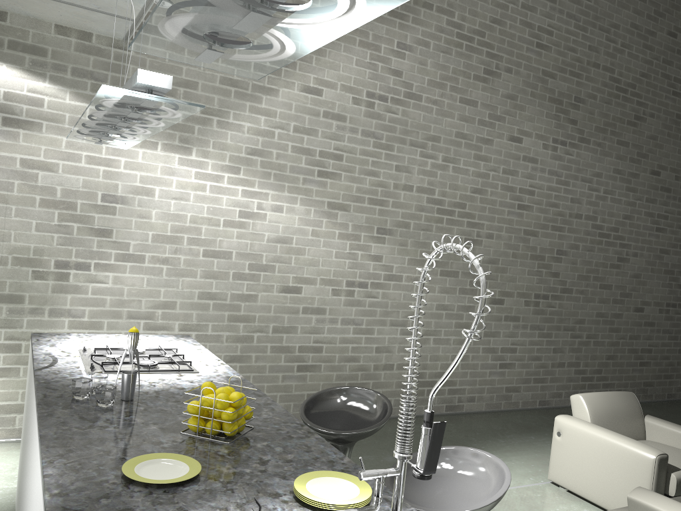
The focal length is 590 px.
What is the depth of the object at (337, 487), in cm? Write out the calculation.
Edges: (293, 490), (372, 491)
Actual span ≈ 21.7 cm
Apparent span = √((372 − 293)² + (491 − 490)²) = 79 px
Distance = focal length × actual span / apparent span = 590 × 21.7 / 79 = 162.1 cm
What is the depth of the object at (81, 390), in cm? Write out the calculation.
Edges: (81, 377), (81, 400)
Actual span ≈ 8.8 cm
Apparent span = 400 − 377 = 23 px
Distance = focal length × actual span / apparent span = 590 × 8.8 / 23 = 225.7 cm
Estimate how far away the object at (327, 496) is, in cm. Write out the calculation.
Edges: (294, 493), (371, 493)
Actual span ≈ 21.4 cm
Apparent span = 371 − 294 = 77 px
Distance = focal length × actual span / apparent span = 590 × 21.4 / 77 = 164.0 cm
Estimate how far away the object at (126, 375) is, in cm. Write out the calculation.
Edges: (131, 327), (125, 401)
Actual span ≈ 28.8 cm
Apparent span = √((131 − 125)² + (401 − 327)²) = 74 px
Distance = focal length × actual span / apparent span = 590 × 28.8 / 74 = 229.6 cm
